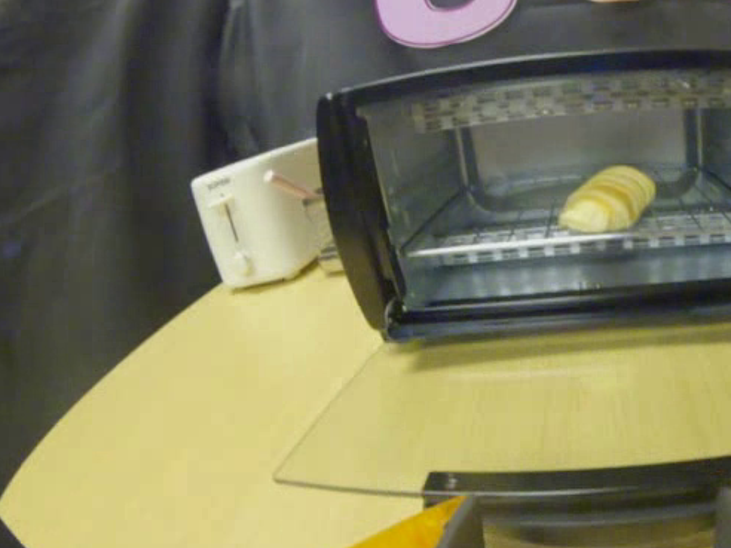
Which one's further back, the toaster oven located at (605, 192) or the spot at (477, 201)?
the spot at (477, 201)
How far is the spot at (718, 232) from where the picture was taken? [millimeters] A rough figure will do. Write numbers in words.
two hundred forty-six millimetres
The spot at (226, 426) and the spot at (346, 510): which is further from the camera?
the spot at (226, 426)
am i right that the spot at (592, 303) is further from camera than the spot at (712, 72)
yes
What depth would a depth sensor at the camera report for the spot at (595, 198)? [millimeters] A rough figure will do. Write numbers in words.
two hundred sixty-one millimetres
